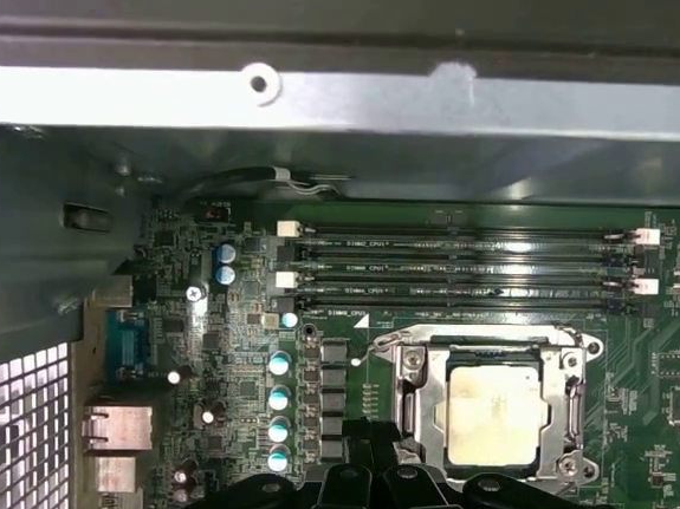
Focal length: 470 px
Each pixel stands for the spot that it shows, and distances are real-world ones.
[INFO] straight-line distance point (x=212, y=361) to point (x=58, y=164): 119 mm.
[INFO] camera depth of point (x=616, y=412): 210 mm.
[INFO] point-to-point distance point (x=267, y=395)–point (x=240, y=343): 26 mm.
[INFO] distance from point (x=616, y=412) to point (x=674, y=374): 32 mm.
